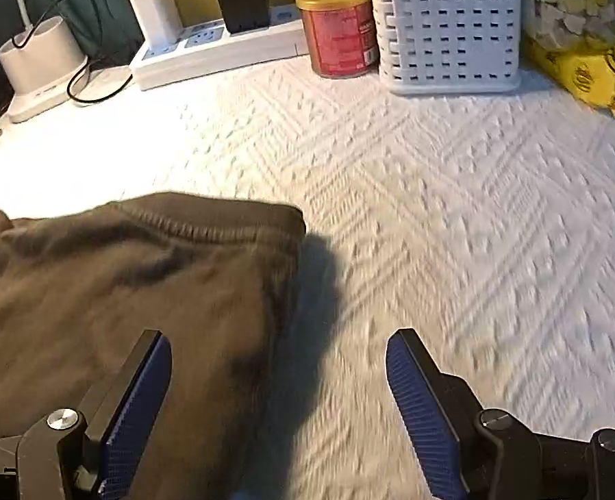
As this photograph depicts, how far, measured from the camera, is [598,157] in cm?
19.6

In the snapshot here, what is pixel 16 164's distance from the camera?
309 mm

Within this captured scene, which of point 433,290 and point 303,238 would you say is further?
point 303,238

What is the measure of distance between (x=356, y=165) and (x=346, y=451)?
0.150 meters

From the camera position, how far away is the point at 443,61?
9.40 inches

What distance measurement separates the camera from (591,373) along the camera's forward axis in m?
0.132

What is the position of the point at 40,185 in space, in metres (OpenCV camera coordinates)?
(-0.208, -0.048, 0.278)

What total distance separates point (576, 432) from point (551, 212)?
0.107 metres

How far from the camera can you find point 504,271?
6.71 inches

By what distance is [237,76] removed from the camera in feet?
1.063

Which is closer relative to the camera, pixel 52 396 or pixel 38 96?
pixel 52 396

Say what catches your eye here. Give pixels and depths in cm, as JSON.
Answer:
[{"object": "white cover", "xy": [524, 291], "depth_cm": 16.2}, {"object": "white slotted basket", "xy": [444, 9], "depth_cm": 21.1}]

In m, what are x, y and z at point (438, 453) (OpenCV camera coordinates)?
(0.028, 0.043, 0.079)

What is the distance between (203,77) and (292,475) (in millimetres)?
316

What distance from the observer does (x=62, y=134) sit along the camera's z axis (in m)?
0.322

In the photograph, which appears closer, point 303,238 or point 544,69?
point 303,238

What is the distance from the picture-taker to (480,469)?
0.070 meters

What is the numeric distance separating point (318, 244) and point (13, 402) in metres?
0.167
